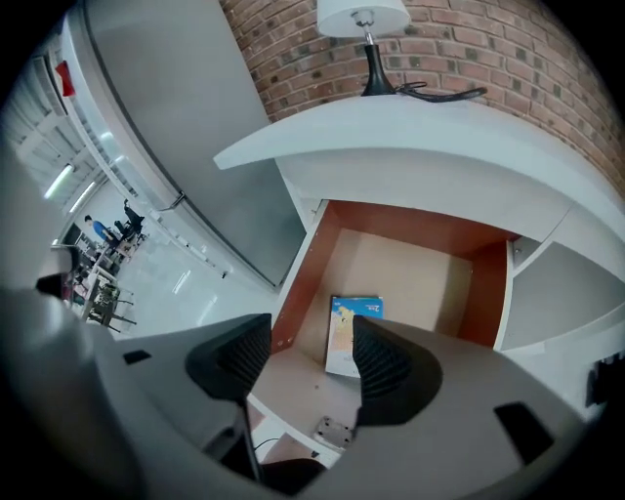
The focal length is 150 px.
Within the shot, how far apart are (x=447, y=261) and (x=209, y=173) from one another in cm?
66.6

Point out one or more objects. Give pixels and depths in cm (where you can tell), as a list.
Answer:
- black cable [449, 98]
- white desk [410, 127]
- desk drawer [310, 256]: 23.7 cm
- white lamp [363, 20]

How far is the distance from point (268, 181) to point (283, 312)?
1.981 ft

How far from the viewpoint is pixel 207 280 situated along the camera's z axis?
1.08 meters

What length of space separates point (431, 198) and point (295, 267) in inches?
7.41

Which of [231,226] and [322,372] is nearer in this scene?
[322,372]

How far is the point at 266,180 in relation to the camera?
0.62 m

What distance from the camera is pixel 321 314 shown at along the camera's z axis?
273 millimetres

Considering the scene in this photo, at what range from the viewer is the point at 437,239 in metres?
0.21

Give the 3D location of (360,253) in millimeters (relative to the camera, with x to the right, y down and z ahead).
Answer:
(100, 14, 289)

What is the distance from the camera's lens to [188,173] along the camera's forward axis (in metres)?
0.34

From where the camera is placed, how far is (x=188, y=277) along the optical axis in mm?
1182

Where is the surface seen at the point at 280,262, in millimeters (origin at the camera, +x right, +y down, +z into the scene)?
(-174, 88, 827)

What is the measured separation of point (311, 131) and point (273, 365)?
27.7 centimetres

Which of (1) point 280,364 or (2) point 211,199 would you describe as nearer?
(1) point 280,364

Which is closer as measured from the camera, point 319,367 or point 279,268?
point 319,367

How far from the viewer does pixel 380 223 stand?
0.806 ft

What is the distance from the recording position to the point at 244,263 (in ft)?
1.95
